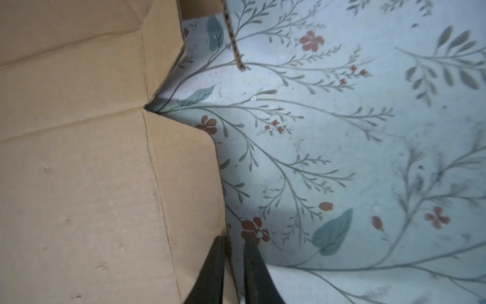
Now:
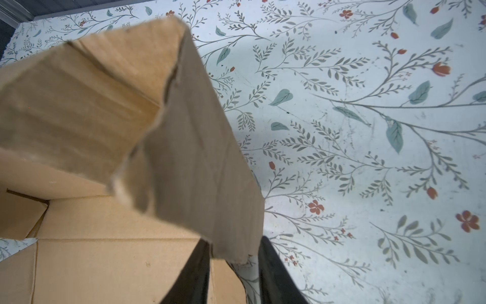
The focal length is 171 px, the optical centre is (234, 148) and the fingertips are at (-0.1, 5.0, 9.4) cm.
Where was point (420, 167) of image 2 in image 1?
out of view
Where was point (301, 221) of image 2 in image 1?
[288, 67]
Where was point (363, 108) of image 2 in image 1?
out of view
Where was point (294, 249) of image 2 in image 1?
[278, 111]
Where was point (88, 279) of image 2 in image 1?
out of view
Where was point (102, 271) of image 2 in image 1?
out of view
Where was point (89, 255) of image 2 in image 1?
out of view
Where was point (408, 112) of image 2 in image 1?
out of view
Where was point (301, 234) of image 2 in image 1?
[290, 87]
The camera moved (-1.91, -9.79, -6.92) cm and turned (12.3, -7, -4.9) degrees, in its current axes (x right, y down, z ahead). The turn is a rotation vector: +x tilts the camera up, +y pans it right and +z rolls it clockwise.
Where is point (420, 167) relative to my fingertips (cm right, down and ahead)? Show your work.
Match in image 1: out of view, so can't triangulate
Depth ≈ 17.4 cm
Right of the camera ≈ 19.0 cm
Down from the camera ≈ 1.8 cm
From the fingertips = (right, down, depth) - fingertips = (19.0, 1.8, 17.4) - (-0.1, 5.0, 9.4) = (19.1, -3.2, 8.0) cm
Is that point where the fingertips would close? no
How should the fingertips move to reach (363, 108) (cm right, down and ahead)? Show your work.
Match in image 1: out of view, so can't triangulate
Depth ≈ 20.1 cm
Right of the camera ≈ 15.3 cm
Down from the camera ≈ -4.4 cm
From the fingertips = (right, down, depth) - fingertips = (15.3, -4.4, 20.1) - (-0.1, 5.0, 9.4) = (15.4, -9.4, 10.7) cm
Is that point where the fingertips would close? no
